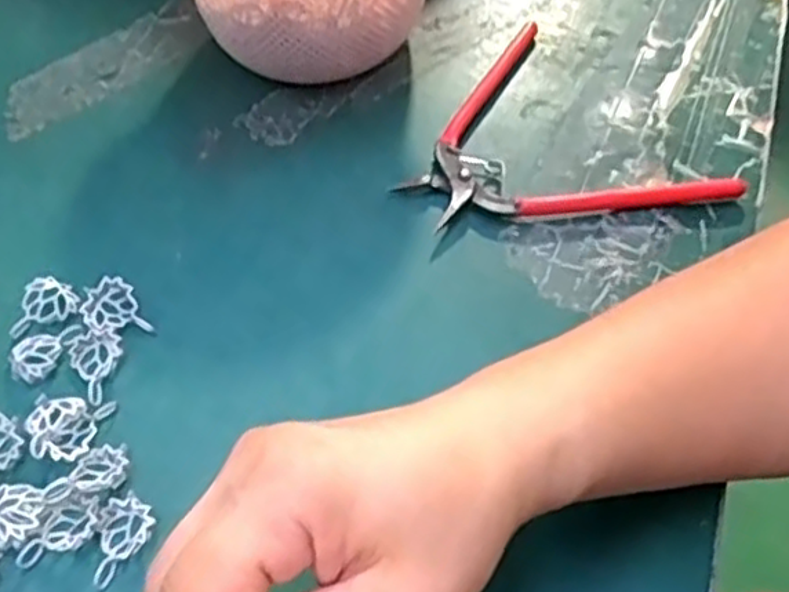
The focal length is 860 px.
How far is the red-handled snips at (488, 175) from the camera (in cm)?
41.0
